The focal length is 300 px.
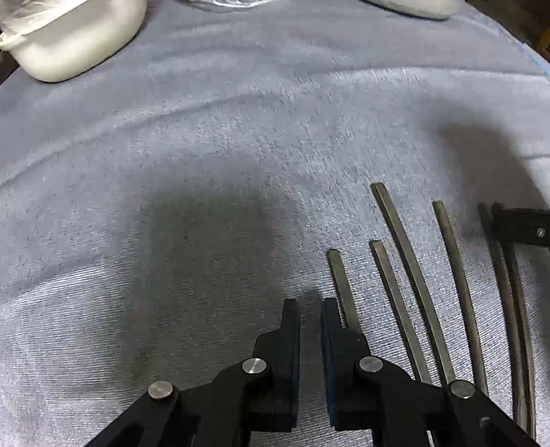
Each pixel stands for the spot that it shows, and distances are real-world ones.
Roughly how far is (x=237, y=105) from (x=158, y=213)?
9.0cm

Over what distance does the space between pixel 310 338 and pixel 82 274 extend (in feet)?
0.419

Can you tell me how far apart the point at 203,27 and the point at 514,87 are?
1.092 feet

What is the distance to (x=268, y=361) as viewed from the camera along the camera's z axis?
76 mm

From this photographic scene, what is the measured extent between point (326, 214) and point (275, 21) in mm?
218

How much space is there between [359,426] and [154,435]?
5.0cm

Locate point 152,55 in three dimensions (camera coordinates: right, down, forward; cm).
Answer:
(-11.5, -15.3, 22.6)

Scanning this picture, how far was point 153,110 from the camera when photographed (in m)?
0.192

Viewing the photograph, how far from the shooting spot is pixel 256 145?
17.5cm

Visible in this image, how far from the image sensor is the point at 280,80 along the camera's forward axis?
0.203 meters

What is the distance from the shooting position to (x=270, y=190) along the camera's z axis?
161 millimetres

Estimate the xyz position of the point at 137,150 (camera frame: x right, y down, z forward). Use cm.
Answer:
(-9.0, -4.7, 17.6)

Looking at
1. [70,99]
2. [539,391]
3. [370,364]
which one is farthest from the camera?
[70,99]

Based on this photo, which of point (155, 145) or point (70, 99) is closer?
point (155, 145)

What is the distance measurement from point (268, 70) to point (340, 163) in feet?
0.332

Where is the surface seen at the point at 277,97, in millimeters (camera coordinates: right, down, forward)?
(0, -87, 194)

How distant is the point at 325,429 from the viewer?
109 millimetres

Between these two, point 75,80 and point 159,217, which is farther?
point 75,80

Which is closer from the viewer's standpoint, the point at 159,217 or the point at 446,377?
the point at 446,377

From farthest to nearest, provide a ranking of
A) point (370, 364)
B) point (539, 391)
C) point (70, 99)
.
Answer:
point (70, 99), point (539, 391), point (370, 364)

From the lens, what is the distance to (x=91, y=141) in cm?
18.3

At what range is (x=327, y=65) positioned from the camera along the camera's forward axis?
0.212 m

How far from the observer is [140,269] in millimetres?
143
